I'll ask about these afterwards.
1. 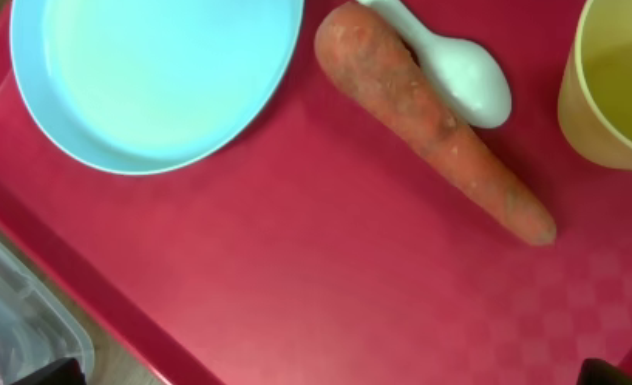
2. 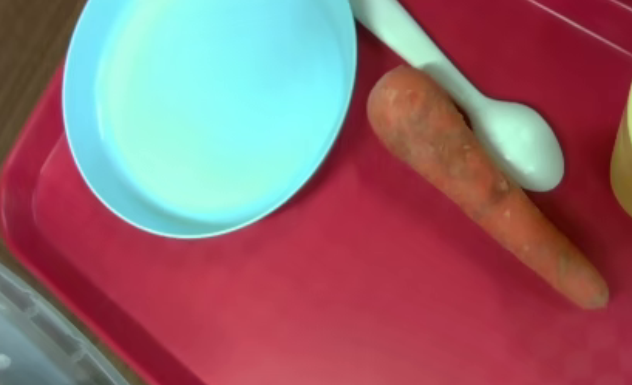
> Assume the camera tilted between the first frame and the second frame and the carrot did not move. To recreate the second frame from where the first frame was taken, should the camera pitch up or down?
up
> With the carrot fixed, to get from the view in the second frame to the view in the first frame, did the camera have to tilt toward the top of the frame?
no
